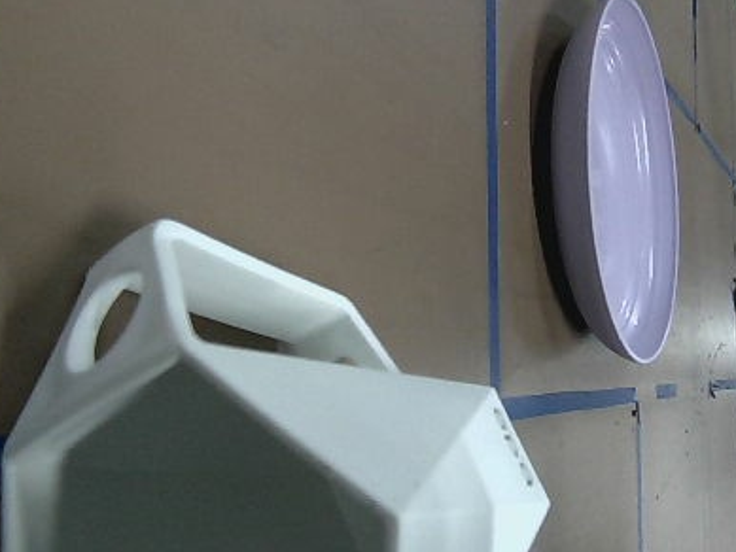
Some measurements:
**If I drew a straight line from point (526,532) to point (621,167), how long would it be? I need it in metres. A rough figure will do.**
About 0.36 m apart.

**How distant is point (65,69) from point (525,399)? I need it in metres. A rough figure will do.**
Close to 0.26 m.

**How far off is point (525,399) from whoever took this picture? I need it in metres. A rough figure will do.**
Its depth is about 0.38 m.

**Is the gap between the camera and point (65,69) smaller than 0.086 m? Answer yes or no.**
no

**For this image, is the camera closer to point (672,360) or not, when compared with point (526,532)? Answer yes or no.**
no

